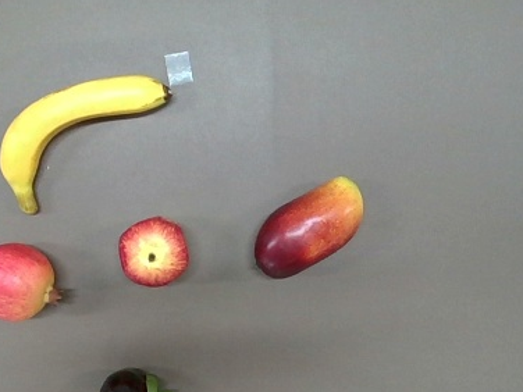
Query: open gripper how much for the apple at <155, 256>? A rough figure will do.
Result: 6 cm
Query: Report the depth value at the apple at <155, 256>. A rough figure will do.
Result: 50 cm
Query: Range to the banana? A rough figure will do.
Result: 51 cm
Query: distance the banana at <130, 93> and the apple at <155, 256>
A rough figure will do.
Result: 16 cm
